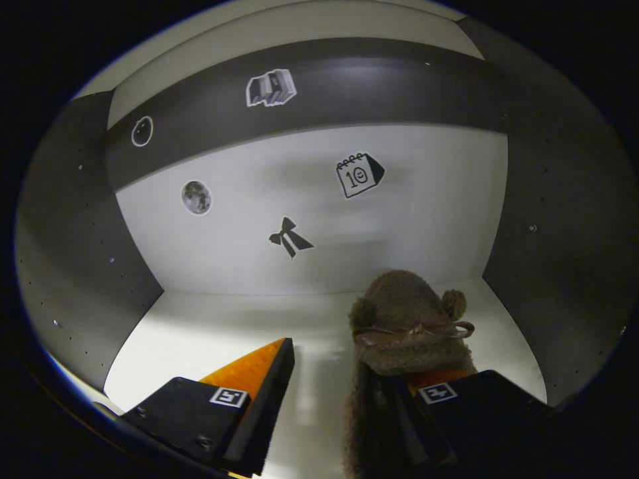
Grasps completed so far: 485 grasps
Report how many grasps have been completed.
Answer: 485 grasps completed.
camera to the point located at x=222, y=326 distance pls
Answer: Around 21.9 cm.
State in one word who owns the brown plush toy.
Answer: Unknown.
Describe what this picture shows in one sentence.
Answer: A gripper with black and orange fingers is next to a brown plush toy inside a white and dark grey enclosure whose back wall has stickers of a moon, a bow and a calendar page, among others.
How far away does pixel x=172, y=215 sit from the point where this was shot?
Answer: Around 21.3 cm.
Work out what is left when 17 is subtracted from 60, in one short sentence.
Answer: Subtracting 17 from 60 leaves 43.
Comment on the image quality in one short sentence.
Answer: The view has strong fisheye distortion and dark, rounded edges.
